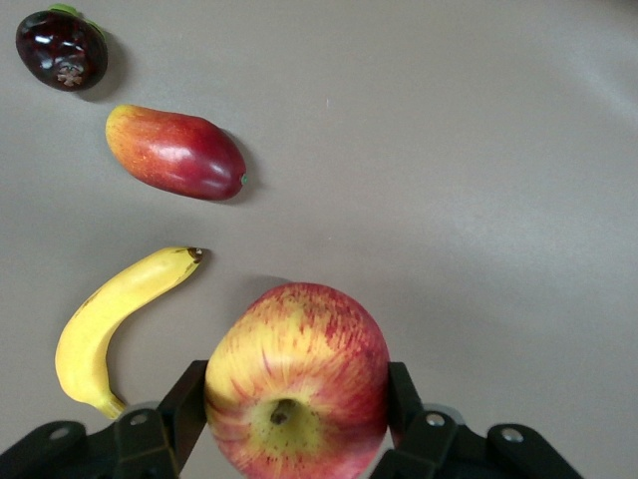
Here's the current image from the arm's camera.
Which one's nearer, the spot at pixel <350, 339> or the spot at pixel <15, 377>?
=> The spot at pixel <350, 339>
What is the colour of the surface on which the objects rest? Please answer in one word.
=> Grey
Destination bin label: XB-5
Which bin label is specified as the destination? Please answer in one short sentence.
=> The specified destination bin label is XB-5.
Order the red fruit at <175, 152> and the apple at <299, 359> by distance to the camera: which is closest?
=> The apple
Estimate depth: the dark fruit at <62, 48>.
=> About 29.8 centimetres
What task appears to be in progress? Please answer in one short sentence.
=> A gripper appears to be grasping a piece of fruit.
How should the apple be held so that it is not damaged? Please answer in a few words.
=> Gently, with a light grip.
